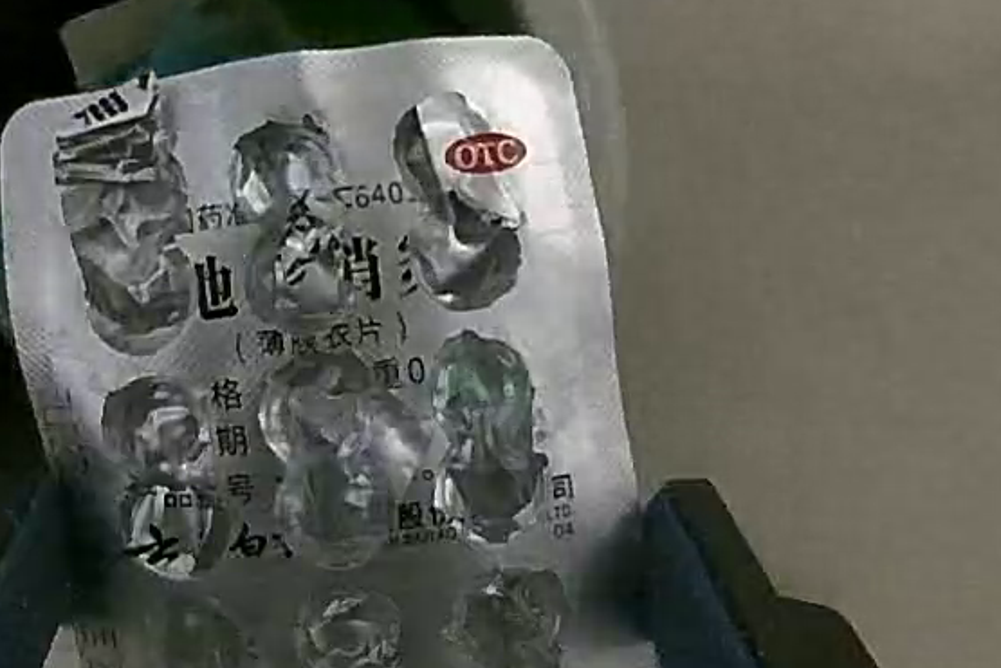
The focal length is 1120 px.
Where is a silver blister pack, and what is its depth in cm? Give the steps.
Location: (314, 291)
Edge pixels: (91, 545), (634, 474)
Span in the image = √((634 - 91)² + (545 - 474)²) = 548 px
Physical span ≈ 6.1 cm
Depth = focal length × physical span / span in the image = 1120 × 6.1 / 548 = 12.5 cm
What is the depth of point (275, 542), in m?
0.117
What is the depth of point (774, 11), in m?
0.450
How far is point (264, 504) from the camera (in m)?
0.118
